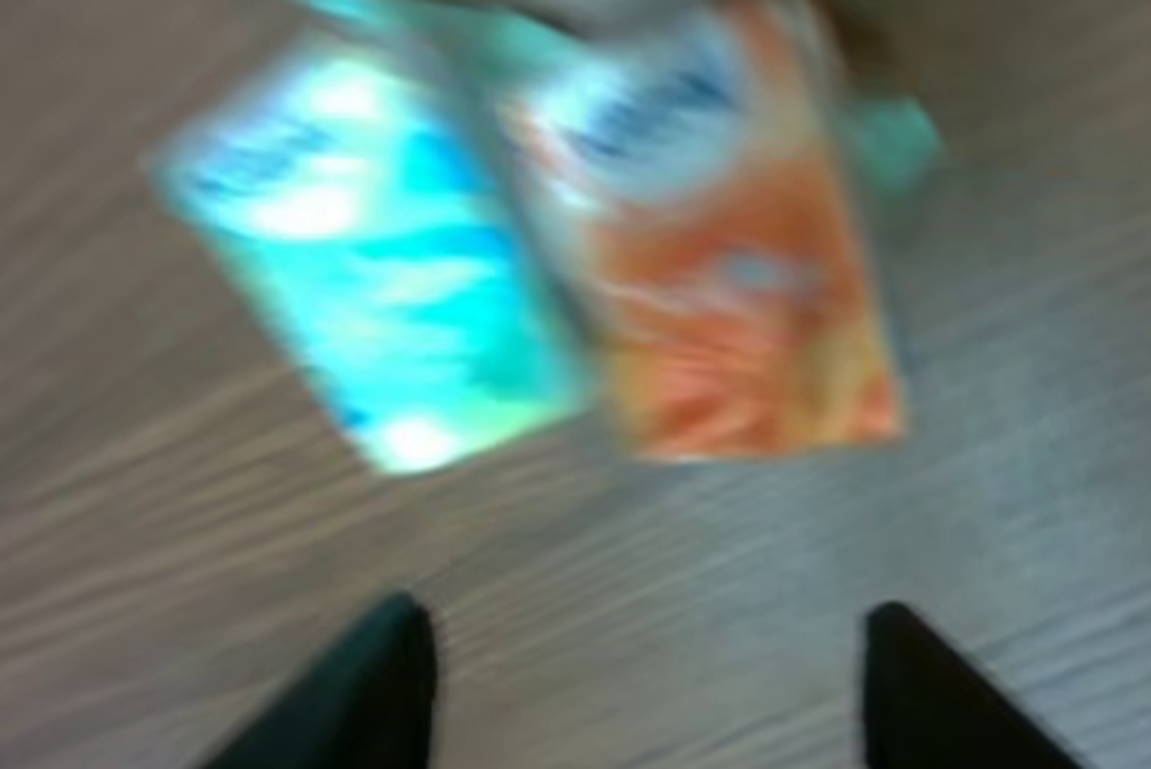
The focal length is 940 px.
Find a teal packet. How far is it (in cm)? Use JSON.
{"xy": [323, 180], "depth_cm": 15.8}
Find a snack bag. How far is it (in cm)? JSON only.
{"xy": [674, 125], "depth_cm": 14.4}
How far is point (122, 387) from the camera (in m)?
0.246
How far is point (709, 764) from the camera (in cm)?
28.7
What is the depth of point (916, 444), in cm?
23.2
